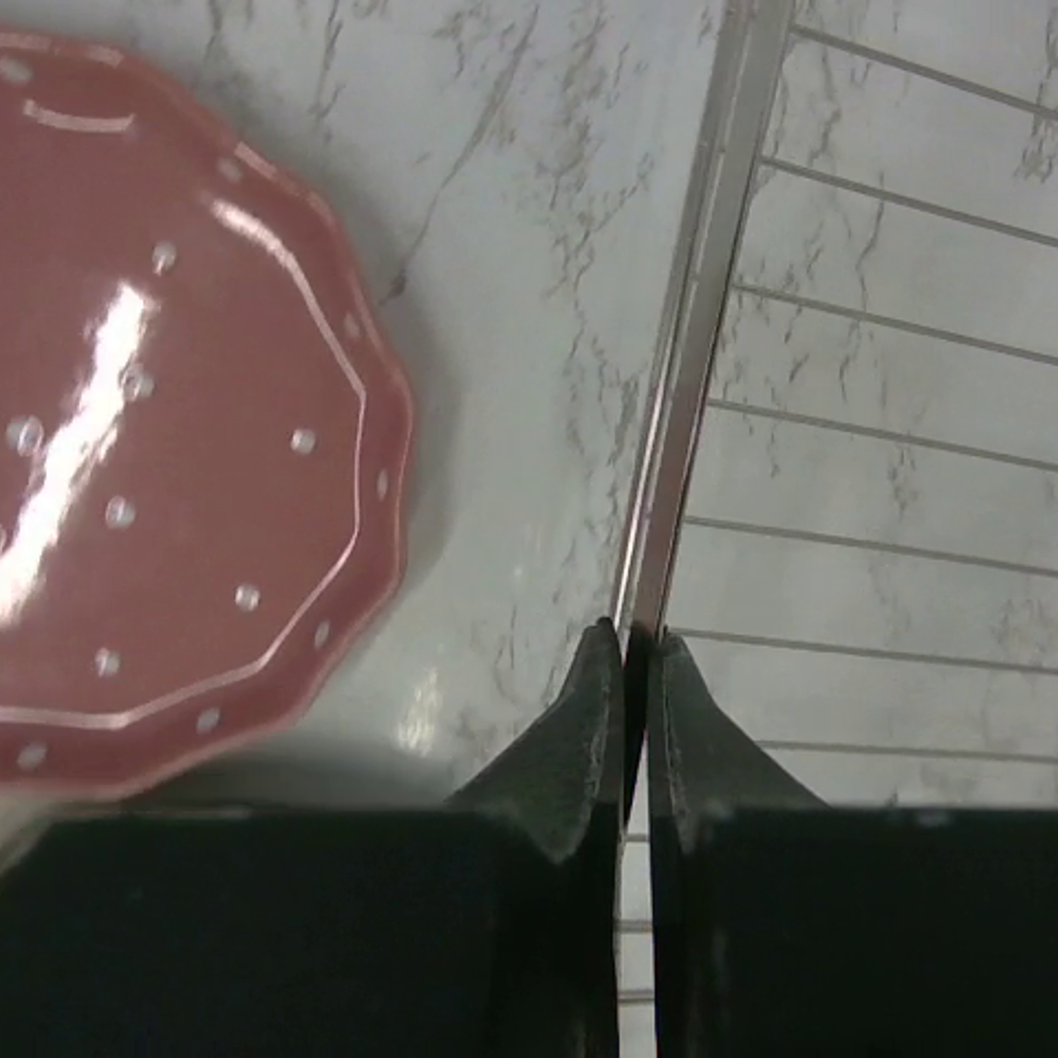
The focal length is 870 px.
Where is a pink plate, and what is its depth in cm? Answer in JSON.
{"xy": [181, 417], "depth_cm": 23.2}
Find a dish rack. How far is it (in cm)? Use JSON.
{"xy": [1003, 424], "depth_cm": 29.2}
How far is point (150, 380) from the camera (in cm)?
22.8
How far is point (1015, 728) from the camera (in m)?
0.325
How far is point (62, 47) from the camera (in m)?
0.195
